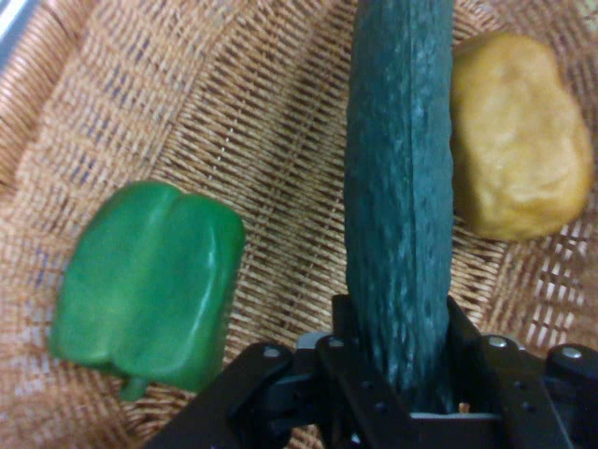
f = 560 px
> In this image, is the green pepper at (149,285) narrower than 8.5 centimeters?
yep
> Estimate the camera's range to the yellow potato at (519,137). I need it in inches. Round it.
9 inches
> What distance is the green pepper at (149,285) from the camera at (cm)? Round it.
20 centimeters
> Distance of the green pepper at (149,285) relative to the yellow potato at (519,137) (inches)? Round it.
6 inches
